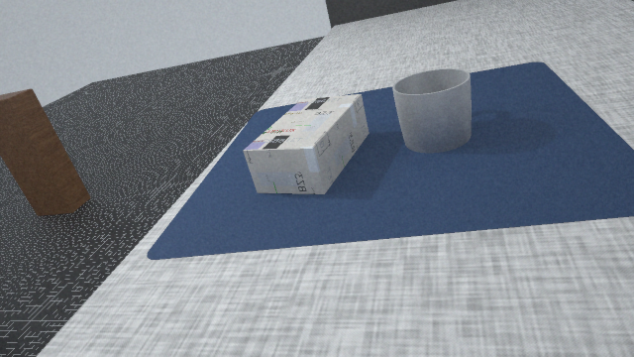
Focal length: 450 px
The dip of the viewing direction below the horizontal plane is 27 deg.
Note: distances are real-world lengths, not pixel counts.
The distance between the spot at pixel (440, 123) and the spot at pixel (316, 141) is 12.7 cm.
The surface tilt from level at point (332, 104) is 0 deg.
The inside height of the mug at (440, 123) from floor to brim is 5.9 cm.
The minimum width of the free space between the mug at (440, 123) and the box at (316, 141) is 4.8 cm.
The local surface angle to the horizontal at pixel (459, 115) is 86 deg.
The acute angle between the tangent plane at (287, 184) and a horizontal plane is 90 deg.
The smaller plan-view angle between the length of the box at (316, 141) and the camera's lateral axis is 66 deg.
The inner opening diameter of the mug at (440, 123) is 7.5 cm.
